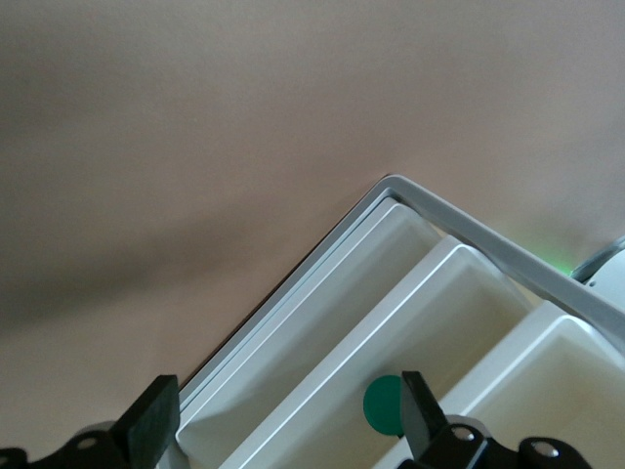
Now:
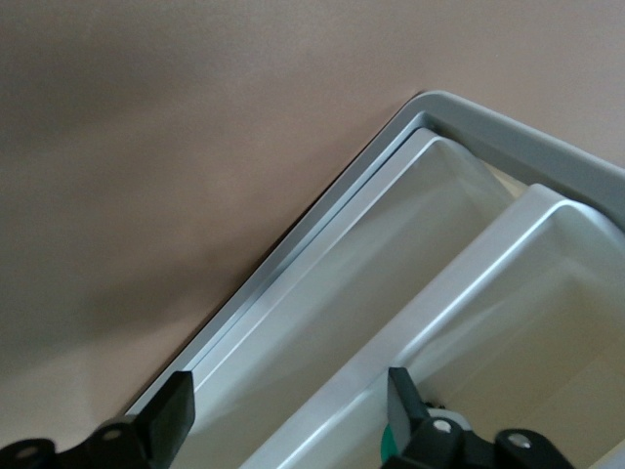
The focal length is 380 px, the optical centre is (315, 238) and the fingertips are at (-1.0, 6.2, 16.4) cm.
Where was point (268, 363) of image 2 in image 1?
[274, 365]
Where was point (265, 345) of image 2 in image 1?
[273, 350]
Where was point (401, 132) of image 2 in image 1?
[375, 200]
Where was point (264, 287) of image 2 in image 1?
[270, 314]
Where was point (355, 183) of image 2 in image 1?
[345, 233]
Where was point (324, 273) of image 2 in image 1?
[320, 295]
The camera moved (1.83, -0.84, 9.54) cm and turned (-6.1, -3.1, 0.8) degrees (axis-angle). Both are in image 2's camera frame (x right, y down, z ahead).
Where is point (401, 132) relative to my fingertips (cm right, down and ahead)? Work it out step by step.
Same point in image 1: (375, 200)
Lens distortion: small
Without the rotation = (375, 200) rotated by (6.1, 3.1, -0.8) degrees = (397, 157)
Shift in y = 157 - 132 = 25 px
Pixels from centre = 157 - 238 = -81 px
Depth = (focal length · move down - pixels from centre · move ahead) / shift = (380 · (-0.84) - (-81) · 9.54) / 25 = (-319.2 - (-772.74)) / 25 = 453.54 / 25 = 18.1 cm
Right of the camera = (x - centre x) · depth / focal length = (401 - 315) · 18.1 / 380 = 4.1 cm
Down from the camera = (y - centre y) · depth / focal length = (132 - 238) · 18.1 / 380 = -5.0 cm
From the fingertips = (right, down, depth) - fingertips = (4.1, -5.0, 18.1) - (-1.0, 6.2, 16.4) = (5.1, -11.2, 1.7) cm
Is that point where the fingertips would close? no
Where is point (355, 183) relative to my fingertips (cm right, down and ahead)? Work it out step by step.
Same point in image 1: (345, 233)
Lens distortion: small, but the shift is too small to rely on once the turn is undone
Depth by eye ≈ 18.5 cm
Right of the camera = (x - centre x) · depth / focal length = (355 - 315) · 18.5 / 380 = 1.9 cm
Down from the camera = (y - centre y) · depth / focal length = (183 - 238) · 18.5 / 380 = -2.7 cm
From the fingertips = (right, down, depth) - fingertips = (1.9, -2.7, 18.5) - (-1.0, 6.2, 16.4) = (2.9, -8.9, 2.1) cm
Is that point where the fingertips would close? no
